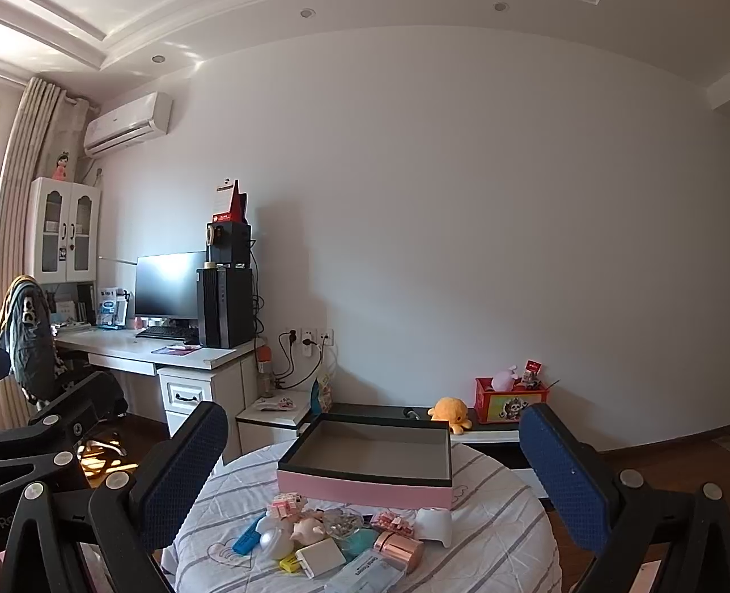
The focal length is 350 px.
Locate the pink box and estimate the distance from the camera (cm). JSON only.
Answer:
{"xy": [366, 488], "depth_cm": 47.7}

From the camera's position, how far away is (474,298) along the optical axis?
5.448ft

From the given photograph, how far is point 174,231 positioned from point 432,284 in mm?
1546

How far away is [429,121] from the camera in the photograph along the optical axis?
5.462 ft

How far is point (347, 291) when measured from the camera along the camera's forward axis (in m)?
1.75

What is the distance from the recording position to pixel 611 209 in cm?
153.6

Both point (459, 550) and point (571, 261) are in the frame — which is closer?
point (459, 550)

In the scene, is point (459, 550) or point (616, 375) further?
point (616, 375)

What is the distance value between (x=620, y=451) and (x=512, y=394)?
40.15 inches

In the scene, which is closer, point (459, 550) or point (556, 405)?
point (459, 550)

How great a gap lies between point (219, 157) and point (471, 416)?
1.98 m

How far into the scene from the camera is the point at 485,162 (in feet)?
5.36

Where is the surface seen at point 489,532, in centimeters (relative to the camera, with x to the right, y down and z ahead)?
(17.7, 33.4, 39.1)

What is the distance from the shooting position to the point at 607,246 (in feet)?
5.08

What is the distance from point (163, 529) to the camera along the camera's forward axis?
0.07m

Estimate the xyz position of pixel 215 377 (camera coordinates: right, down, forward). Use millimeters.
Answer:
(-614, 327, 1315)

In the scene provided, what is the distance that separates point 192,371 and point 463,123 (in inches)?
69.56

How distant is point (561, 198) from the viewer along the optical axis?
158.1cm
